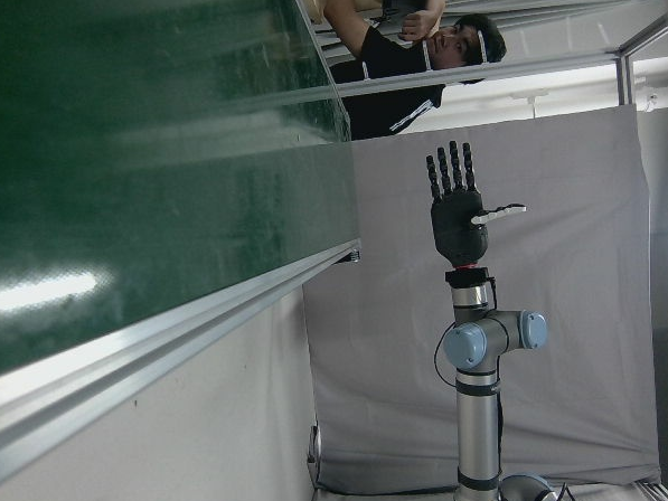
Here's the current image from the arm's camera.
farther of the spot at pixel 611,460 and the spot at pixel 195,474: The spot at pixel 611,460
the spot at pixel 112,483 camera depth: 467 mm
the spot at pixel 214,249 depth value: 208 mm
closer to viewer the spot at pixel 289,267 vs the spot at pixel 231,415: The spot at pixel 289,267
straight-line distance the spot at pixel 195,474 to the spot at pixel 289,267: 420 mm
the spot at pixel 611,460 / the spot at pixel 231,415 distance: 1140 mm
